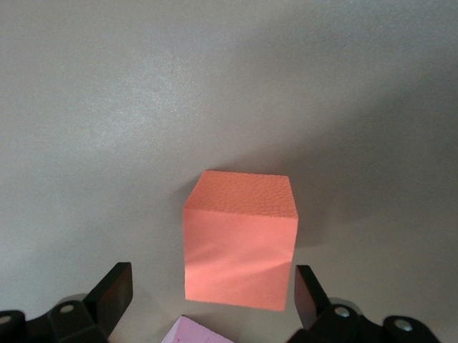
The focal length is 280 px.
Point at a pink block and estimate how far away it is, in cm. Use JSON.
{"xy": [184, 331], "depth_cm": 23.7}
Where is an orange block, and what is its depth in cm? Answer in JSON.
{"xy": [240, 214], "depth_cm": 14.2}
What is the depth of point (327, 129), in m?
0.183
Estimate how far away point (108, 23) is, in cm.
17.2
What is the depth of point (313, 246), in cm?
21.4
